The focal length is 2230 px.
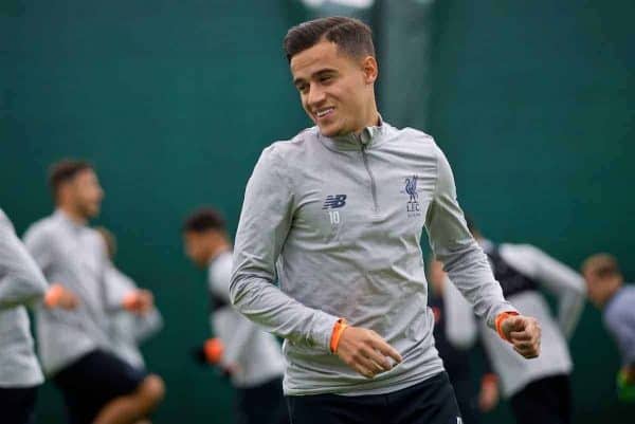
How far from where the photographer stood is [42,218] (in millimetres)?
19187

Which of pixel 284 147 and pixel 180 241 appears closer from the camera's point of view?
pixel 284 147

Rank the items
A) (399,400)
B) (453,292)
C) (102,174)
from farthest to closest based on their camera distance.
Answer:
(102,174), (453,292), (399,400)

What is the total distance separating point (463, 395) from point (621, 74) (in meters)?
5.79

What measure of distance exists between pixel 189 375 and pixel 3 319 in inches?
430

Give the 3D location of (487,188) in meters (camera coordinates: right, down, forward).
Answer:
(1.51, -0.21, 19.84)

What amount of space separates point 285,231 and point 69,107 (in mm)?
13359

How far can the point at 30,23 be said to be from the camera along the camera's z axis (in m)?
19.2

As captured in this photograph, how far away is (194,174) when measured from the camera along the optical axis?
1956cm

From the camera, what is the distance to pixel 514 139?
784 inches

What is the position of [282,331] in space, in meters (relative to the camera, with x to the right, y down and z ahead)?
(-0.09, 0.32, 5.90)

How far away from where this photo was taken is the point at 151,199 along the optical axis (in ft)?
63.8

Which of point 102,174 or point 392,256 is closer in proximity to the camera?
point 392,256

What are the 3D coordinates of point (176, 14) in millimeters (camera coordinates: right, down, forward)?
(-1239, -1736, 19562)

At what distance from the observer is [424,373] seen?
627 centimetres

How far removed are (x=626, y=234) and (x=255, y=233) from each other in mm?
13999

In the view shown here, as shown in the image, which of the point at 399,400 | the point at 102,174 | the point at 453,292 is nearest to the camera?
the point at 399,400

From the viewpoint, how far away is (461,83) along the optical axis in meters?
19.9

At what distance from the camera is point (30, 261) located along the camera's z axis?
8148 millimetres

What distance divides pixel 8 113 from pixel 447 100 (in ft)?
12.7

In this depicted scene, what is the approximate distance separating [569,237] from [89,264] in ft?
23.0

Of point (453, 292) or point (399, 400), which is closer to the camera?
point (399, 400)

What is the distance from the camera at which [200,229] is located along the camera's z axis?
14594mm
